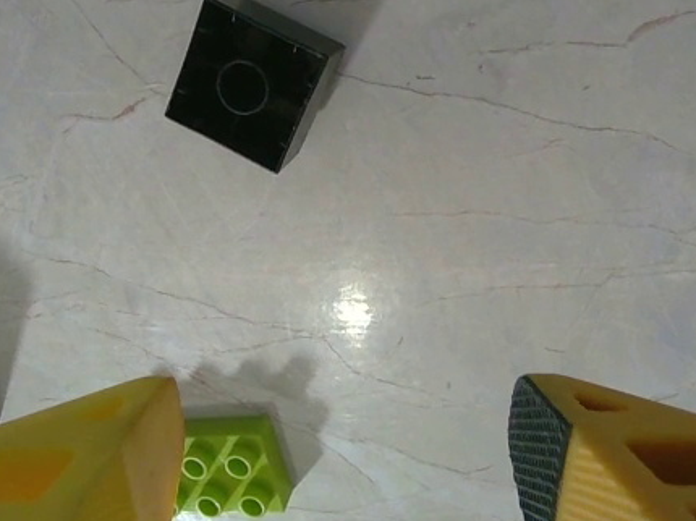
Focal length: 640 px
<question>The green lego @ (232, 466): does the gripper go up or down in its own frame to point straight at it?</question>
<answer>Down</answer>
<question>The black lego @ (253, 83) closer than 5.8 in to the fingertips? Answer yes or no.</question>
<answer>Yes</answer>
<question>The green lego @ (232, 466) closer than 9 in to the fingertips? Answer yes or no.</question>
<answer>Yes</answer>
